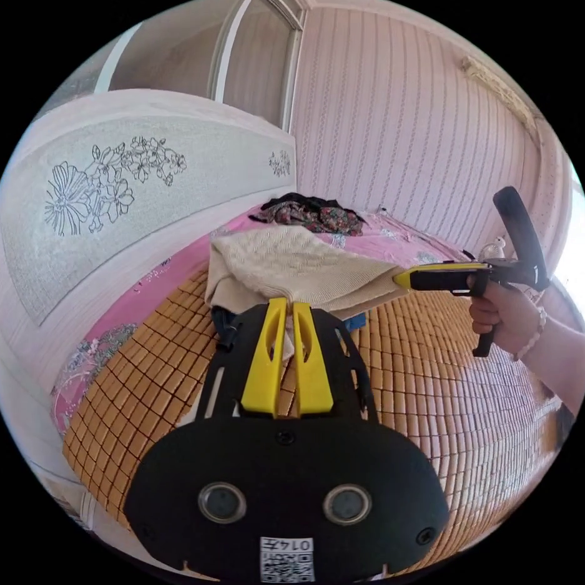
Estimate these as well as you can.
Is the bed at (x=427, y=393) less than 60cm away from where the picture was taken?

yep

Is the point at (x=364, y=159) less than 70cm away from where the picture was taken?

nope

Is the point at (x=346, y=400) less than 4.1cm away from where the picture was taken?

nope

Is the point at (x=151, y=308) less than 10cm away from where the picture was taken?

nope

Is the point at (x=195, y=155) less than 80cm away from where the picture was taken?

yep

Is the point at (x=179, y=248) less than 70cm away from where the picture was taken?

yep

